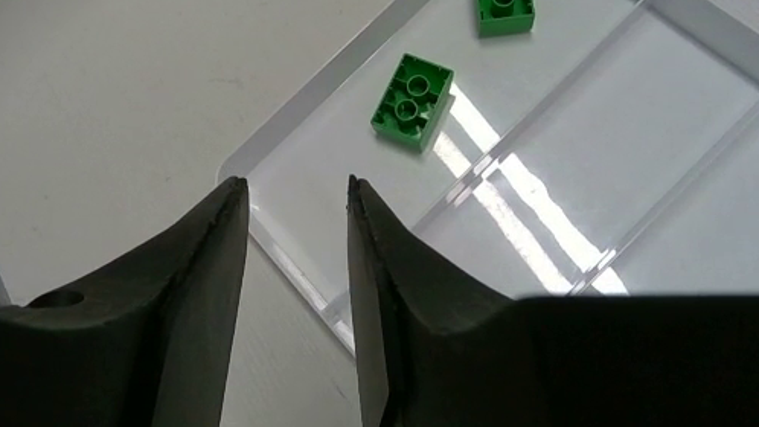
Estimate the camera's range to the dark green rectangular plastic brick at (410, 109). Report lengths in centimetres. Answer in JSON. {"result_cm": 35.5}
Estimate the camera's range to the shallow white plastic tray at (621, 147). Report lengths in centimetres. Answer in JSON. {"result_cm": 33.4}
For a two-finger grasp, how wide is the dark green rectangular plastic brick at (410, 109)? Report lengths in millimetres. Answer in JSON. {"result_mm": 37}
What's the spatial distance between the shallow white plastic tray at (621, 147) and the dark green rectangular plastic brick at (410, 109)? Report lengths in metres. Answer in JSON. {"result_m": 0.120}
